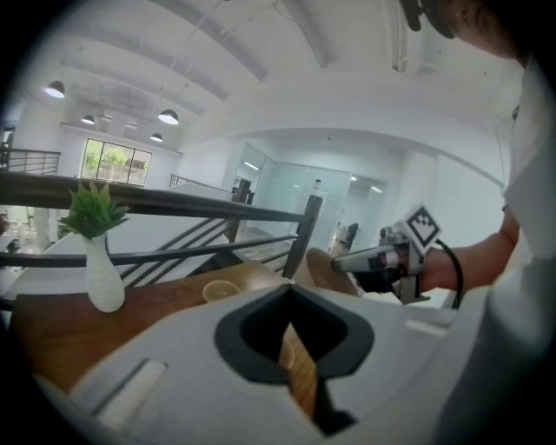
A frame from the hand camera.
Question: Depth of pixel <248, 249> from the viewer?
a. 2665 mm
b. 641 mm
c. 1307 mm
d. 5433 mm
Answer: a.

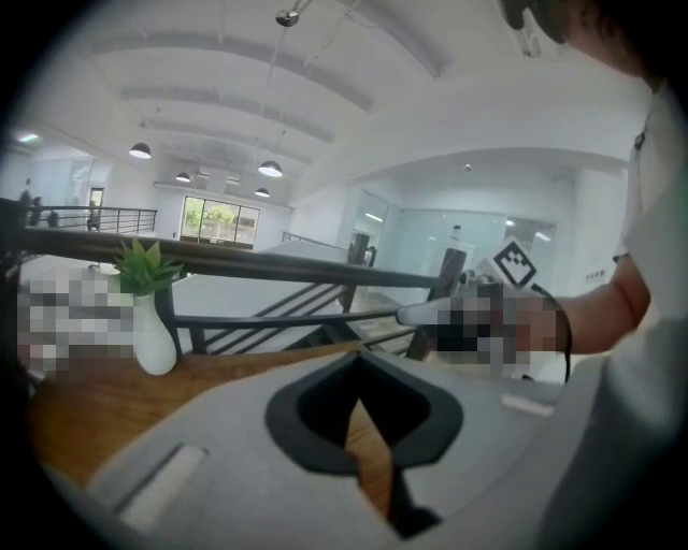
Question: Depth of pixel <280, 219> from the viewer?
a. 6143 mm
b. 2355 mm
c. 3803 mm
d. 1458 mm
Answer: a.

